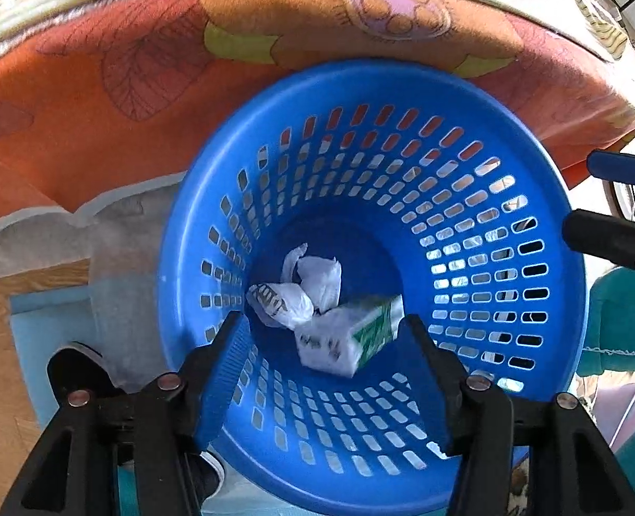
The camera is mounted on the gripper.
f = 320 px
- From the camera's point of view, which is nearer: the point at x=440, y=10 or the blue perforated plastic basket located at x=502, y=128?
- the point at x=440, y=10
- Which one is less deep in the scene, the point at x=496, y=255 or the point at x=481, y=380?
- the point at x=481, y=380
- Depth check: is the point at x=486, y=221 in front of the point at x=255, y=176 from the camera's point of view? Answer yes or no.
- no
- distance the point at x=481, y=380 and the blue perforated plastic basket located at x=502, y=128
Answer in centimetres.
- 17 cm
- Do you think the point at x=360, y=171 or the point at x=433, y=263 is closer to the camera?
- the point at x=360, y=171
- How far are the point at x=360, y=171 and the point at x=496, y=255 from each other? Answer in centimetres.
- 14 cm
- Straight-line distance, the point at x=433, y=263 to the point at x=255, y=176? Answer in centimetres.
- 22 cm
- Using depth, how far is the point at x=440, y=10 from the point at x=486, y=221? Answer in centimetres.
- 18 cm
